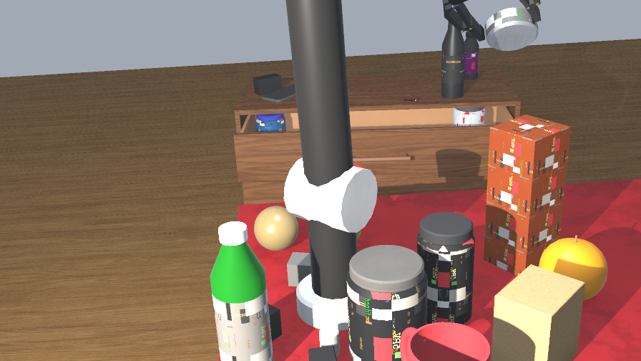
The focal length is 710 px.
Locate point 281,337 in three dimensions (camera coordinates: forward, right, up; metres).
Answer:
(0.867, -0.048, -0.192)

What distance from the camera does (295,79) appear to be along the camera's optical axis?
77.4 cm

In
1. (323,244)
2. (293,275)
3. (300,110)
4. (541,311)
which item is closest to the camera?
(541,311)

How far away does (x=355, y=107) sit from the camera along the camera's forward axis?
1856mm

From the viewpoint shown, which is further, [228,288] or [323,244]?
[323,244]

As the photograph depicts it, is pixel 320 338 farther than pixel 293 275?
No

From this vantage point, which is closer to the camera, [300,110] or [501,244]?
[300,110]

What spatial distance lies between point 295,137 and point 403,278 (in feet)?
3.377

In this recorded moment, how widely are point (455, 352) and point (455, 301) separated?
128mm

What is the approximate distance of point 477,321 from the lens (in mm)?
875

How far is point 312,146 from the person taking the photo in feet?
2.603

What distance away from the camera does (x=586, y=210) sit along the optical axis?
1136 mm

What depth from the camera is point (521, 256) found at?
0.949 metres

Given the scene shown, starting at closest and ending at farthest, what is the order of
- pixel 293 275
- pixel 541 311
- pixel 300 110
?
pixel 541 311
pixel 300 110
pixel 293 275

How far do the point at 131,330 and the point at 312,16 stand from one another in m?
1.763

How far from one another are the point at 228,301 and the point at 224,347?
0.064 meters

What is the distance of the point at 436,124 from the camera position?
203.1cm

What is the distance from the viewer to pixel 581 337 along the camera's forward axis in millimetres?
837

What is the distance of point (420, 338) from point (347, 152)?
22.3 cm

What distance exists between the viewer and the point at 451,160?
174.6 centimetres

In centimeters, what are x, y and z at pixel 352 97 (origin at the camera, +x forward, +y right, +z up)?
(193.3, 8.7, 22.8)

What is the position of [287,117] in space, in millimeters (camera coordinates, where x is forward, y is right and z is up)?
(2043, -96, 181)

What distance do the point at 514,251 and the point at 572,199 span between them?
0.275m
